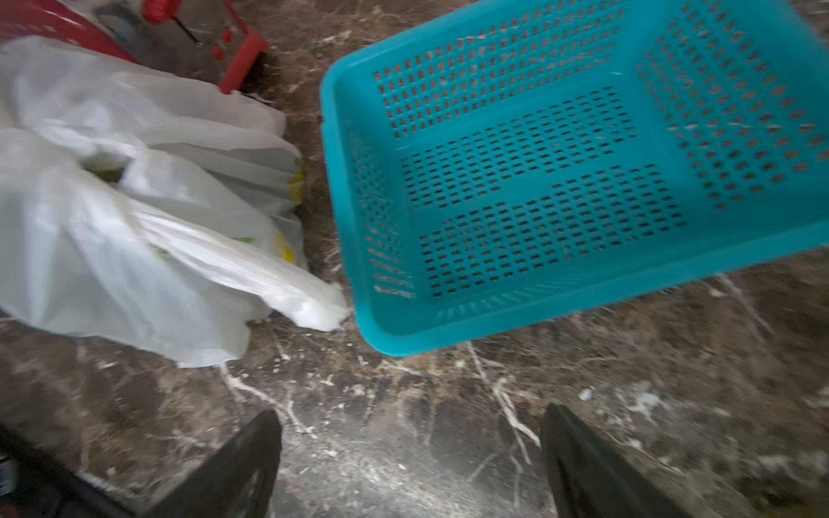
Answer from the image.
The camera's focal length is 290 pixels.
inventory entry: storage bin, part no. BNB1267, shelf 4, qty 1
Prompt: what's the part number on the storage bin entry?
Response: BNB1267

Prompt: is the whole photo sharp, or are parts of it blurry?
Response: blurry towards the edges

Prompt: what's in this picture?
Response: an empty teal plastic basket with holes in it sits on a dark brown marbled surface next to a white plastic bag, with some red objects at the top left and dark gripper tips at the bottom.

Prompt: In gripper coordinates, how is the teal basket at pixel (560, 179) offset from the fingertips?
Response: right by 15.6 cm, up by 1.8 cm, forward by 25.3 cm

